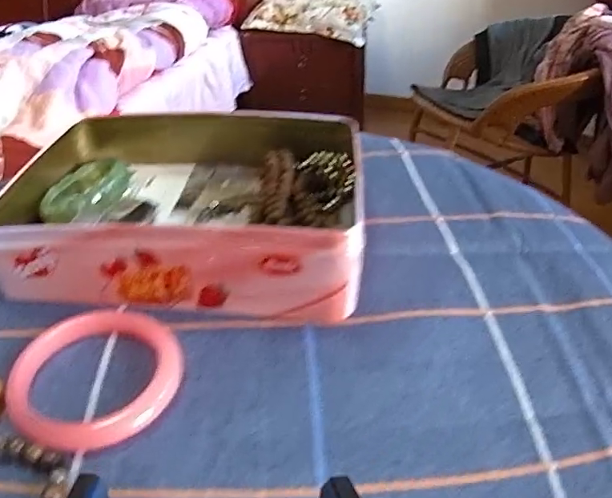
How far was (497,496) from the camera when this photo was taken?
0.496ft

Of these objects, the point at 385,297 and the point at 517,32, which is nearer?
the point at 385,297

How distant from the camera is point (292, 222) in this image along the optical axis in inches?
10.35

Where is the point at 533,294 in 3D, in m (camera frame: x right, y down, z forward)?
(0.125, 0.018, 0.247)

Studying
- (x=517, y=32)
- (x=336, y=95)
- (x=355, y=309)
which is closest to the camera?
(x=355, y=309)

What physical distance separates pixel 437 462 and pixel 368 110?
2.390 m

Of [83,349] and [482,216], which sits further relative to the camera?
[482,216]

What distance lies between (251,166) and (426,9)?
2.251 metres

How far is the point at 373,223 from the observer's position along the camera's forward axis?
30.2cm

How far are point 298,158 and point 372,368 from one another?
0.180 m

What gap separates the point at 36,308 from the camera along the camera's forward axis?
228mm

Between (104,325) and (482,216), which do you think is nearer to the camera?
(104,325)

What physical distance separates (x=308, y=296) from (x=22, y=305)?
0.151 meters

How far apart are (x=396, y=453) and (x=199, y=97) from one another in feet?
4.867

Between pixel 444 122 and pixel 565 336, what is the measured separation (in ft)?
3.431

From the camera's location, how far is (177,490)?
0.148 m

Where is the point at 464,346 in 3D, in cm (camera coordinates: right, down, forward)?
(7.4, 4.1, 21.5)

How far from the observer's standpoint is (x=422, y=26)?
2.224 m

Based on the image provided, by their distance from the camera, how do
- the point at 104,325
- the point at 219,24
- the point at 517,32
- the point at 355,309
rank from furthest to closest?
the point at 219,24
the point at 517,32
the point at 355,309
the point at 104,325

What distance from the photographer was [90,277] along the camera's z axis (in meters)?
0.221

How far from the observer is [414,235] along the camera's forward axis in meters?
0.291

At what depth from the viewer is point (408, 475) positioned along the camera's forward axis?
15.9 cm

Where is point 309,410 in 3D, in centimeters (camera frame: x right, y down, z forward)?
(0.2, 6.1, 18.2)
